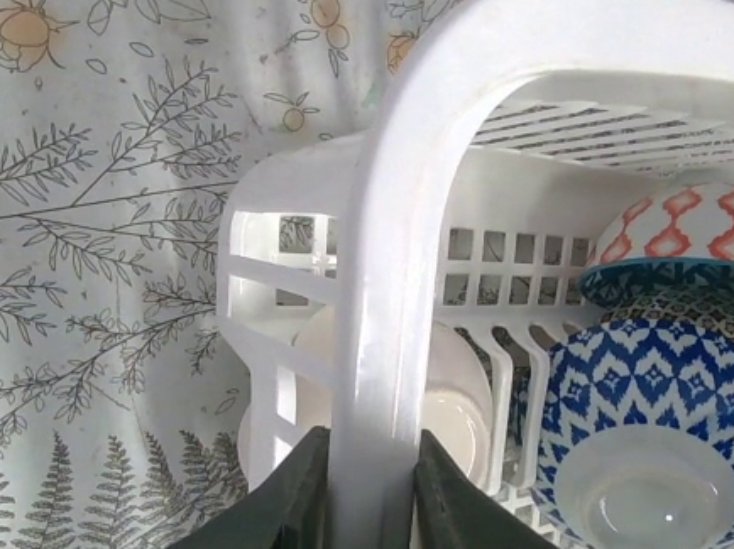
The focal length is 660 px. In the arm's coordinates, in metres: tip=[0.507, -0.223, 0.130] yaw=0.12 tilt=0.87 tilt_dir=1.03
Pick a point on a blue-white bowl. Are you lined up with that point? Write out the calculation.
Blue-white bowl: at (663, 418)
Spot straight below the gripper: (270, 390)
Error right in the picture ≈ 0.130 m
Error up in the picture ≈ -0.022 m
Picture right, in the arm's axes = (cos(yaw), sin(yaw)) = (cos(0.12), sin(0.12)) = (0.993, 0.120)
Picture up, in the arm's axes = (-sin(yaw), cos(yaw)) = (-0.120, 0.993)
Move = error right × picture right + error up × picture up = 0.130 × (0.993, 0.120) + (-0.022) × (-0.120, 0.993) = (0.132, -0.006) m
Goal = tip + move = (0.507, -0.223) + (0.132, -0.006) = (0.639, -0.229) m
Length of the move = √(0.132² + (-0.006)²) = 0.132 m
Lined up (within 0.02 m)? 0.132 ≥ 0.02, so no
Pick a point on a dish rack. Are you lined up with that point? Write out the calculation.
Dish rack: at (469, 252)
Spot straight below the gripper: (270, 390)
Error right in the picture ≈ 0.097 m
Error up in the picture ≈ 0.034 m
Picture right, in the arm's axes = (cos(yaw), sin(yaw)) = (cos(0.12), sin(0.12)) = (0.993, 0.120)
Picture up, in the arm's axes = (-sin(yaw), cos(yaw)) = (-0.120, 0.993)
Move = error right × picture right + error up × picture up = 0.097 × (0.993, 0.120) + 0.034 × (-0.120, 0.993) = (0.092, 0.045) m
Goal = tip + move = (0.507, -0.223) + (0.092, 0.045) = (0.599, -0.178) m
Length of the move = √(0.092² + 0.045²) = 0.102 m
Lined up (within 0.02 m)? 0.102 ≥ 0.02, so no
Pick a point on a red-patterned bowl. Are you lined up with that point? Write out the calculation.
Red-patterned bowl: at (724, 228)
Spot straight below the gripper: (270, 390)
Error right in the picture ≈ 0.145 m
Error up in the picture ≈ 0.044 m
Picture right, in the arm's axes = (cos(yaw), sin(yaw)) = (cos(0.12), sin(0.12)) = (0.993, 0.120)
Picture up, in the arm's axes = (-sin(yaw), cos(yaw)) = (-0.120, 0.993)
Move = error right × picture right + error up × picture up = 0.145 × (0.993, 0.120) + 0.044 × (-0.120, 0.993) = (0.139, 0.061) m
Goal = tip + move = (0.507, -0.223) + (0.139, 0.061) = (0.646, -0.162) m
Length of the move = √(0.139² + 0.061²) = 0.152 m
Lined up (within 0.02 m)? 0.152 ≥ 0.02, so no
